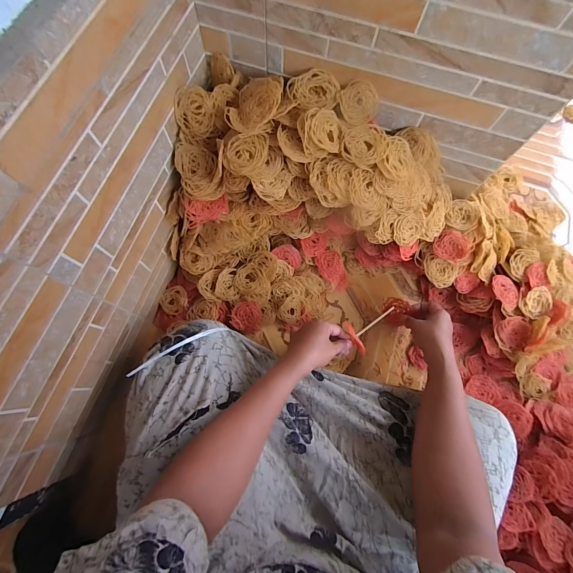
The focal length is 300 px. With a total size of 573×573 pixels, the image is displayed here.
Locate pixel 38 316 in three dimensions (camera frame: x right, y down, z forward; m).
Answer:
(-0.262, 0.032, 0.320)

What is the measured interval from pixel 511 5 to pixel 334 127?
0.211 metres

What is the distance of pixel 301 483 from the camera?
0.439m

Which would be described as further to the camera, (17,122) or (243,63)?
(243,63)

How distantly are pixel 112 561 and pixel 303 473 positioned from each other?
266mm

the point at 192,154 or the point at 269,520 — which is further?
the point at 192,154

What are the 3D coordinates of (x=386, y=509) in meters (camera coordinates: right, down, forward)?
(0.134, 0.298, 0.405)

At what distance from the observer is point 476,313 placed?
0.587m

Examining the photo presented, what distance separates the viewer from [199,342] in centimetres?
44.8

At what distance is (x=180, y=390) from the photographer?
1.330 feet

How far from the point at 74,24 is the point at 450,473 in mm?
616

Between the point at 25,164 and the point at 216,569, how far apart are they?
1.453 feet

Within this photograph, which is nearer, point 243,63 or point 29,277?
point 29,277

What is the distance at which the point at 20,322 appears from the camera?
0.988 ft

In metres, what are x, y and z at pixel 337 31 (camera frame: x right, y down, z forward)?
(0.065, -0.327, 0.388)

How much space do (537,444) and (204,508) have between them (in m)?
0.568

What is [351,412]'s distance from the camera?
1.549ft

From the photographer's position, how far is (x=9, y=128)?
237 mm

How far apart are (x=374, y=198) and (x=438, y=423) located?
0.336m

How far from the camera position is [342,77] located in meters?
0.442

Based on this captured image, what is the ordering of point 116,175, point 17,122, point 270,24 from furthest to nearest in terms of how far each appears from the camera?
1. point 270,24
2. point 116,175
3. point 17,122

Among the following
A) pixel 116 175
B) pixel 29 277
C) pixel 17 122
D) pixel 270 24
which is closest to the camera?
pixel 17 122

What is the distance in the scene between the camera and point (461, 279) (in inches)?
22.67
